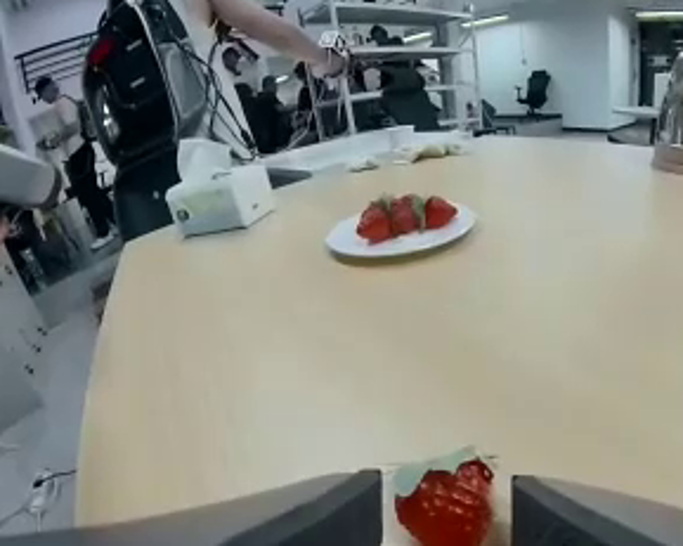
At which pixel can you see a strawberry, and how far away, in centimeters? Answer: (443,518), 10 cm
